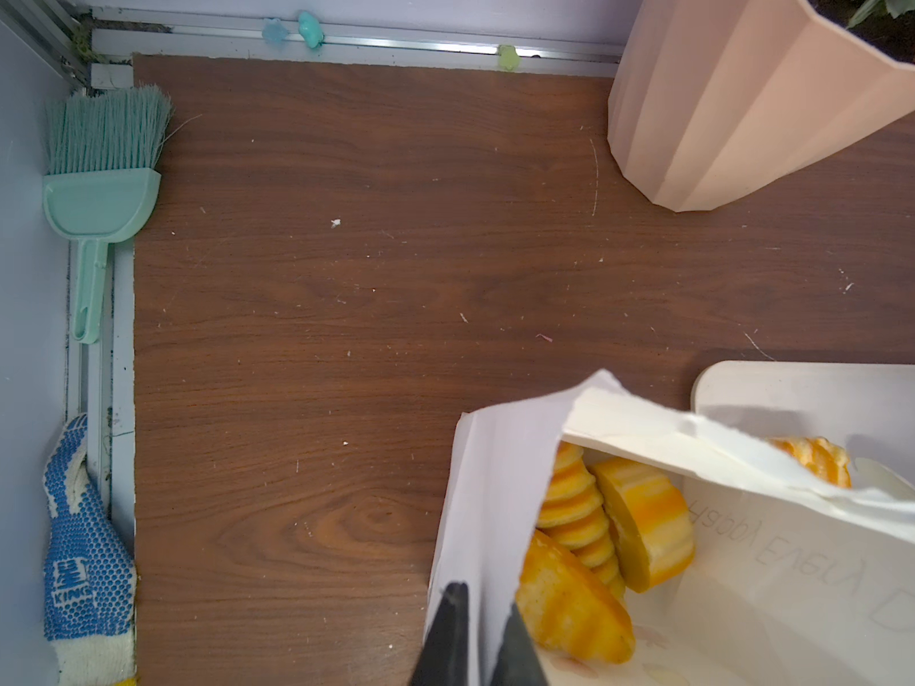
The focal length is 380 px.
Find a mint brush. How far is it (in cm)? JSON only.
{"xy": [107, 132], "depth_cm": 32.5}
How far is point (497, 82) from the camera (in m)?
0.377
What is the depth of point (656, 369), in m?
0.357
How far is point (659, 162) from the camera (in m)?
0.318
